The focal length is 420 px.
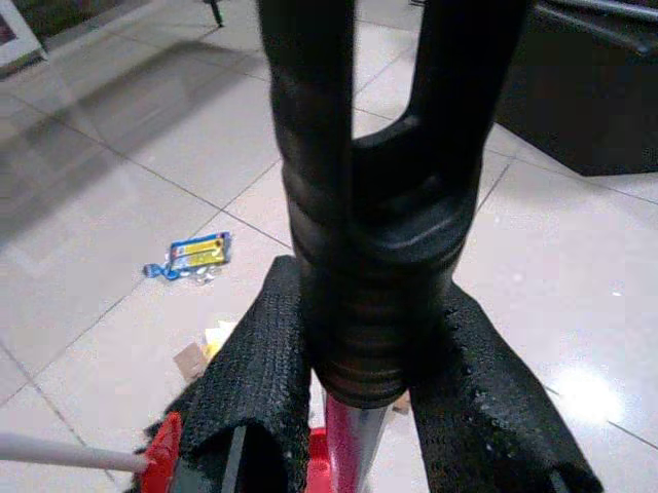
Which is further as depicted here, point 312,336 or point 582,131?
point 582,131

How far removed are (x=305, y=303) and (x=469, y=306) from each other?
0.031 metres

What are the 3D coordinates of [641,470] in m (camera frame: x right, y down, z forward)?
(0.464, 0.344, 0.617)

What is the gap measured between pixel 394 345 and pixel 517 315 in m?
0.808

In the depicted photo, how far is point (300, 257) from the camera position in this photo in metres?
0.062

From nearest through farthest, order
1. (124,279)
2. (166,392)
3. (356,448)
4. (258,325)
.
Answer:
(258,325) → (356,448) → (166,392) → (124,279)

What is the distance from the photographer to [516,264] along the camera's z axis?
85.4 cm

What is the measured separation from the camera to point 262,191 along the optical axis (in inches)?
42.83

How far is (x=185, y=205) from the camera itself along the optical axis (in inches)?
42.88

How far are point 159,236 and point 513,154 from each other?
917 millimetres

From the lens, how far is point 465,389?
63 millimetres

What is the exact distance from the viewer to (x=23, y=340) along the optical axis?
0.889m

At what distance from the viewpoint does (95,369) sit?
2.710ft

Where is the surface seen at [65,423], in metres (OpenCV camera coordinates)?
(-0.488, 0.342, 0.767)

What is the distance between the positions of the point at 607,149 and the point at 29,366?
132.3cm

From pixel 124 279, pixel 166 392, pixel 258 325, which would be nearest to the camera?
pixel 258 325

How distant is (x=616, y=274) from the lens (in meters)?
0.819

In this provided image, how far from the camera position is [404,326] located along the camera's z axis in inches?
2.56

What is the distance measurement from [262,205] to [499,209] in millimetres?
568

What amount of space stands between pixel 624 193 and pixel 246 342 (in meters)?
1.116

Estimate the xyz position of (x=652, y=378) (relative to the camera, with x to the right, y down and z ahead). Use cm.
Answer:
(54.0, 23.3, 69.1)

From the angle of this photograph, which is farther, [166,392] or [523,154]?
[523,154]

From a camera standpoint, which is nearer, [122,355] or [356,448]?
[356,448]
